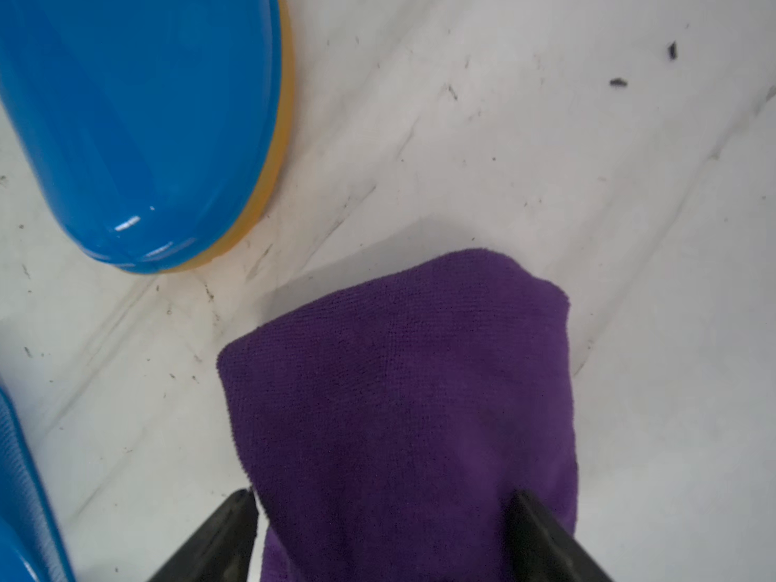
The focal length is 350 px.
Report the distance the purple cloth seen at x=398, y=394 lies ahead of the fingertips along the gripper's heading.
1.0 centimeters
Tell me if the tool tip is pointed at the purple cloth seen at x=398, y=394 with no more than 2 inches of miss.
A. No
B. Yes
B
